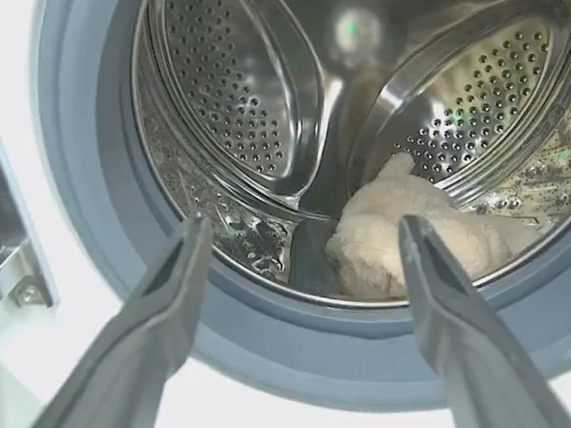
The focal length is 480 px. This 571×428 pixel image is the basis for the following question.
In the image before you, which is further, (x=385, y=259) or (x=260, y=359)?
(x=385, y=259)

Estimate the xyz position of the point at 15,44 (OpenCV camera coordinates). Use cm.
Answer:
(-11.9, -7.4, 21.1)

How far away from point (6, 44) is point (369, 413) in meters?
0.29

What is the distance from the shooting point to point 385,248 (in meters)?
0.37

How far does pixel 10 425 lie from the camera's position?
316mm

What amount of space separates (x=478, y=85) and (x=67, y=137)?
0.51 meters

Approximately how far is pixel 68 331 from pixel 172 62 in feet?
1.33

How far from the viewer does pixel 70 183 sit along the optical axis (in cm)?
24.1

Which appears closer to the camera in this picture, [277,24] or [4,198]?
[4,198]

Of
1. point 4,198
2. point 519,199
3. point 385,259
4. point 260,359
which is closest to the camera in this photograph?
point 4,198

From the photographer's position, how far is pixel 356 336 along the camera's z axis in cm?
34.9

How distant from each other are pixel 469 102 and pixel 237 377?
0.46 meters

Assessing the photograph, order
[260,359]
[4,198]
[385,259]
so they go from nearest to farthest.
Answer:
[4,198] → [260,359] → [385,259]

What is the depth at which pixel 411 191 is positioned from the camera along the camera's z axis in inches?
19.50

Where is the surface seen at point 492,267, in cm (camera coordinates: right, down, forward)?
(16.9, 4.4, 38.3)

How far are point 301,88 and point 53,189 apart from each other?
413 mm

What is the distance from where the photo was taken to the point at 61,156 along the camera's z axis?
0.23m

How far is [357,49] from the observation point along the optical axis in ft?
1.89

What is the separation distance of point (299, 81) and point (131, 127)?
1.111 feet

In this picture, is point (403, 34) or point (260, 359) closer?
point (260, 359)

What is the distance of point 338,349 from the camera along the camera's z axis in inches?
12.99

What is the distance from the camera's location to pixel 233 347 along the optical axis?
0.29m

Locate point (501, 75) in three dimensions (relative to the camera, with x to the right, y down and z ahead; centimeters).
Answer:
(26.6, -17.1, 56.7)
